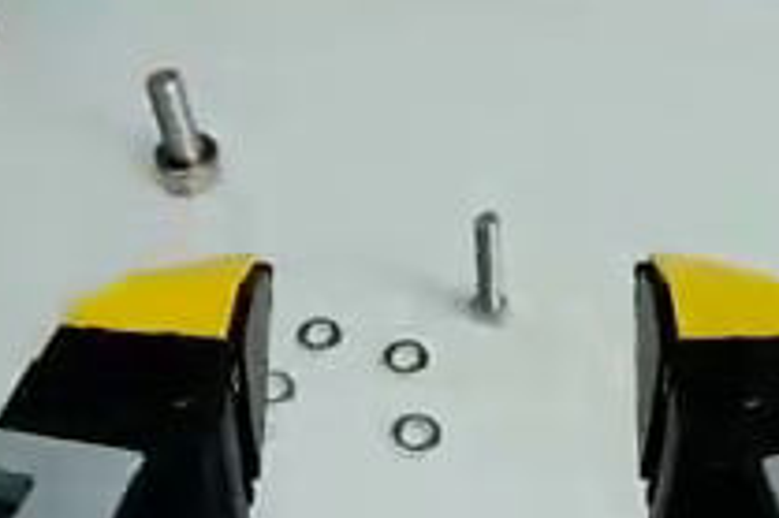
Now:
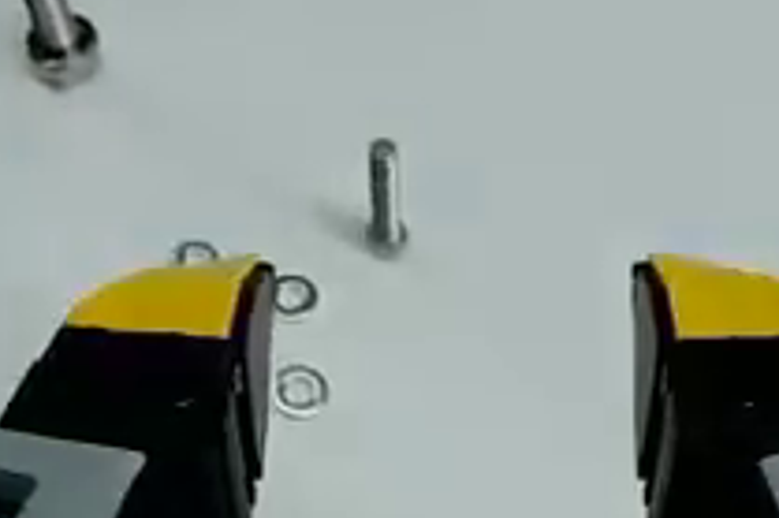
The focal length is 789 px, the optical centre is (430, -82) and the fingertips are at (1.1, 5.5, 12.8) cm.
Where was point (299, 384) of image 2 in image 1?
[415, 429]
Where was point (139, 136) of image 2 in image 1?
[260, 232]
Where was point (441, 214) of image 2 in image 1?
[547, 284]
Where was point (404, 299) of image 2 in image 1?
[507, 360]
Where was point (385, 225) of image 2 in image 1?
[488, 292]
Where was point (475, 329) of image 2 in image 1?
[570, 377]
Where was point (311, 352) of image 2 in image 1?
[425, 403]
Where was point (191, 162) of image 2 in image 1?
[311, 249]
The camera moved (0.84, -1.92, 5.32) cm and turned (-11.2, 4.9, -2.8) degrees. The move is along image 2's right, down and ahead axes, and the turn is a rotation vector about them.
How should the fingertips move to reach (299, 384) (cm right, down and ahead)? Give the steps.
In image 1: (415, 429)
Lens distortion: too large to triangulate
Depth by eye ≈ 23.7 cm
Right of the camera ≈ -4.6 cm
Down from the camera ≈ 16.2 cm
Offset = (right, down, depth) - fingertips = (-4.6, 16.2, 23.7) - (1.1, 5.5, 12.8) = (-5.7, 10.7, 10.9) cm
Would the fingertips close on that exact spot? no
